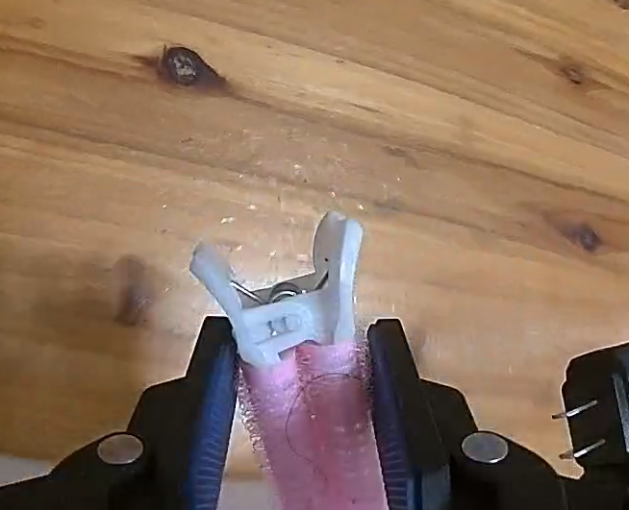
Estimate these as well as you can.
Which one's further back, the surface at (566, 506) or the pink roller at (332, 486)? The pink roller at (332, 486) is further away.
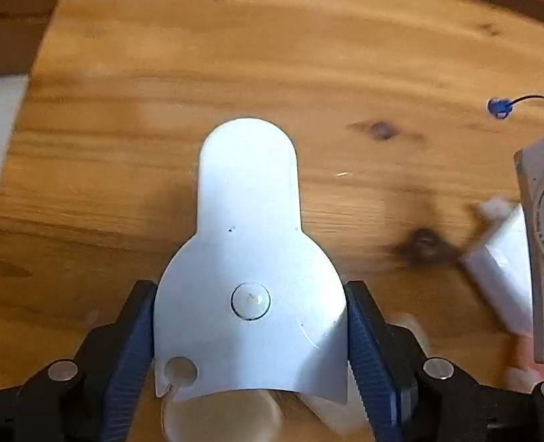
Which one's further back, the surface at (447, 317) or the smooth white plastic holder at (249, 266)? The surface at (447, 317) is further away.
